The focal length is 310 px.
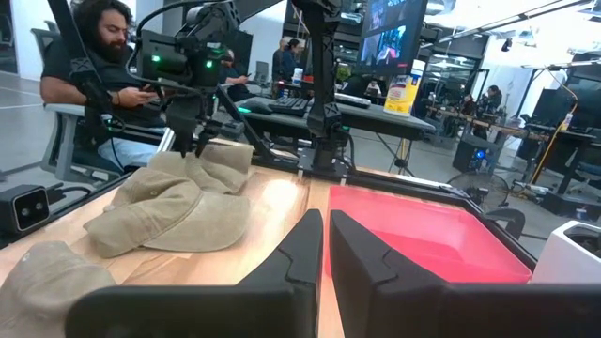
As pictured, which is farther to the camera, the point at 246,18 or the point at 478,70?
the point at 478,70

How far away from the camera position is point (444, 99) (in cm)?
496.9

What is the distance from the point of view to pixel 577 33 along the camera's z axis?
3957mm

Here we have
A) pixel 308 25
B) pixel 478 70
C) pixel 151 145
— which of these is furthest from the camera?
pixel 478 70

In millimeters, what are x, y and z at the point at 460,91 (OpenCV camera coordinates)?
(2596, -1267, 4838)

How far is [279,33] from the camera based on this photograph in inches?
177.41

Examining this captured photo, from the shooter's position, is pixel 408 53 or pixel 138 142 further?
pixel 408 53

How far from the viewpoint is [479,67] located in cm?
465.8

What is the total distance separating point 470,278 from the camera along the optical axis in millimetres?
366

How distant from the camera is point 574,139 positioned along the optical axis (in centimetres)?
354.1

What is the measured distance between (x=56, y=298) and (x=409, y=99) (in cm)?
117.5

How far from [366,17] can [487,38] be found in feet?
13.938

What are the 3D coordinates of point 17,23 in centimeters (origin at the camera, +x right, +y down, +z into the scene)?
(-325.7, -170.8, 349.2)

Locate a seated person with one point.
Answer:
(95, 75)

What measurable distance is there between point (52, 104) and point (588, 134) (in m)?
4.906

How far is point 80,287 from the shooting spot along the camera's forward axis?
0.903 ft

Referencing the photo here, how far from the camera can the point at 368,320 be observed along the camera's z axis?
0.067 m

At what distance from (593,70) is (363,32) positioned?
12.504ft
